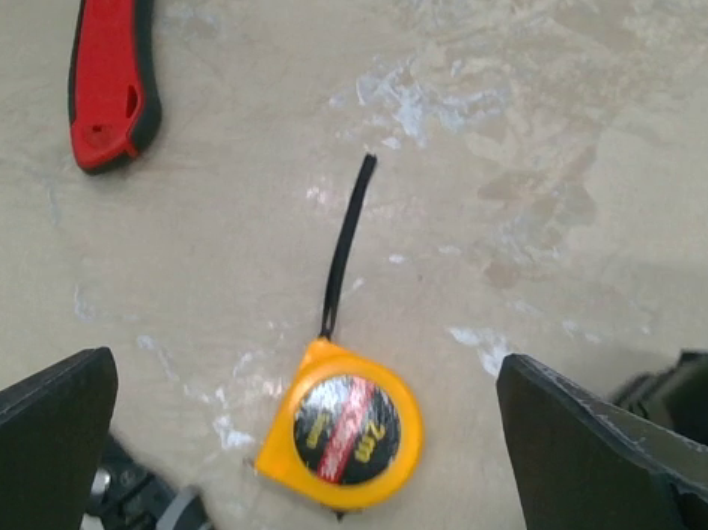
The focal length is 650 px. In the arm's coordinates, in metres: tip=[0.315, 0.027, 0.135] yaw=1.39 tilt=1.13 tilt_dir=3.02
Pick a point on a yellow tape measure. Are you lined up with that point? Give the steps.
Yellow tape measure: at (342, 422)
Spot straight below the gripper: (347, 401)
Offset right in the image ≈ -0.002 m
Offset up in the image ≈ -0.009 m
Image right, in the arm's axes = (cos(yaw), sin(yaw)) = (cos(1.39), sin(1.39)) = (0.180, 0.984)
Image up, in the arm's axes = (-sin(yaw), cos(yaw)) = (-0.984, 0.180)
Move = offset right · image right + offset up · image up = -0.002 · (0.180, 0.984) + (-0.009) · (-0.984, 0.180) = (0.008, -0.004) m
New position = tip + move = (0.315, 0.027) + (0.008, -0.004) = (0.323, 0.023) m
Length of the move = √(0.008² + (-0.004)²) = 0.009 m
Lined up (within 0.02 m)? 0.009 < 0.02, so yes
